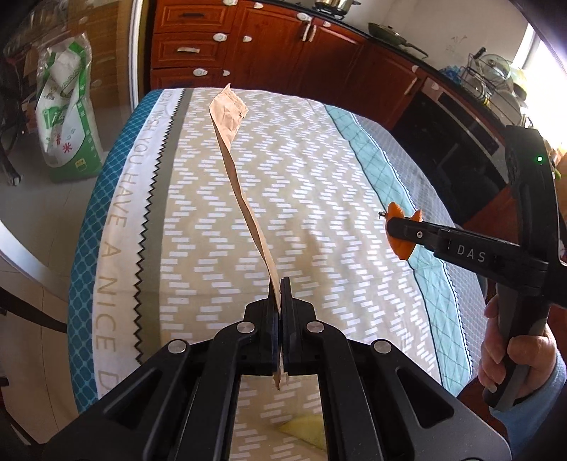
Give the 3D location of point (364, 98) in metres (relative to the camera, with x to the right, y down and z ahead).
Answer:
(0.535, -0.806, 1.070)

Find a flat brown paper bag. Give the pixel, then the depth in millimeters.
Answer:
[228,118], 129 millimeters

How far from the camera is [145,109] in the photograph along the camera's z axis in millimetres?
268

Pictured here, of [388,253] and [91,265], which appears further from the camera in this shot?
[388,253]

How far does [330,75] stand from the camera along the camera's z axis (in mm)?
1089

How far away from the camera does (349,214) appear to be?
0.255 m

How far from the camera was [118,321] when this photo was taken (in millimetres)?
124

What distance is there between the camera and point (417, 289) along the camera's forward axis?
0.726 feet

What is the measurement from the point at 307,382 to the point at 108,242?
20.7cm

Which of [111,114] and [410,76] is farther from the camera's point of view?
[410,76]

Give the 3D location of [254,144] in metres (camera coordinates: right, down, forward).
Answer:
(-0.031, -0.116, 0.277)

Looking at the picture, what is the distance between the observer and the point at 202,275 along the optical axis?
16.9 centimetres

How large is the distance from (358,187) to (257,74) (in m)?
1.133

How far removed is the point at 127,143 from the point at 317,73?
128.2 cm

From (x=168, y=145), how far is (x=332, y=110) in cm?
35.6

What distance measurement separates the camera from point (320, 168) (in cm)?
29.1

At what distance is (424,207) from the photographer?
12.84 inches

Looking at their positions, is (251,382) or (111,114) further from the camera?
(111,114)

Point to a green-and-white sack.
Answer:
(67,117)
